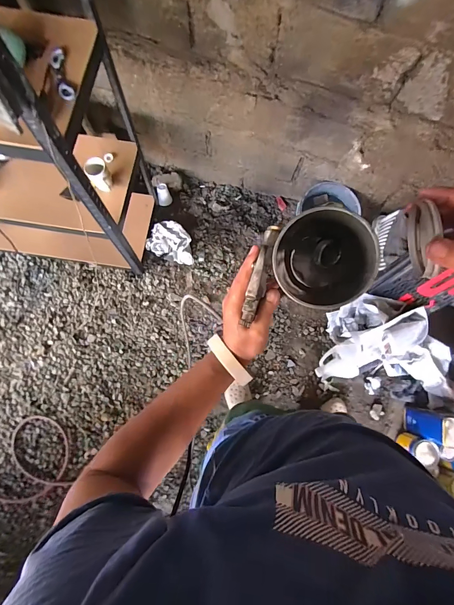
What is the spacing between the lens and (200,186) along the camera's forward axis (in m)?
1.685

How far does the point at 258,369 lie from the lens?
1456 mm

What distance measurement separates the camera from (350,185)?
1.333 m

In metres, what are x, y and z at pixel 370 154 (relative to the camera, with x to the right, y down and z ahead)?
(0.543, -0.562, 1.149)

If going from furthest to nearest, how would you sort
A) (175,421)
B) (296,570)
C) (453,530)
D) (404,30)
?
1. (404,30)
2. (175,421)
3. (453,530)
4. (296,570)

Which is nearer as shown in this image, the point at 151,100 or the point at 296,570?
the point at 296,570

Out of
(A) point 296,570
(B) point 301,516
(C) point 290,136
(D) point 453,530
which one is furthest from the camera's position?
(C) point 290,136

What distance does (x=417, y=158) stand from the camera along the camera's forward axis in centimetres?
110.5

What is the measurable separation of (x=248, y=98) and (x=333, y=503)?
1242 mm

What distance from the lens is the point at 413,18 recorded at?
744mm

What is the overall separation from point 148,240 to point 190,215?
28.5cm

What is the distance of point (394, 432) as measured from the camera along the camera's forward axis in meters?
1.339

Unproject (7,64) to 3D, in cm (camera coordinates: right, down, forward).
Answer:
(-36.3, -39.4, 50.2)

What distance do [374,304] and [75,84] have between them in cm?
122.6

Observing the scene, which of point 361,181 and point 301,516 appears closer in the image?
point 301,516

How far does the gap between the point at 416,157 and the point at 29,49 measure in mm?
1231

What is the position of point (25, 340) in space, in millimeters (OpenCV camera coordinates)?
(-980, 187, 1479)

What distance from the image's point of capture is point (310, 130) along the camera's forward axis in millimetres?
1129

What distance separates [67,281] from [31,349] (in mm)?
370

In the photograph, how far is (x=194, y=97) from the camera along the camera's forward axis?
3.758 ft

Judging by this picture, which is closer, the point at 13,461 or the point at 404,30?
the point at 404,30

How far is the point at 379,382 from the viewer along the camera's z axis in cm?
142.1

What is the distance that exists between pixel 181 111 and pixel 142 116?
22.2 cm
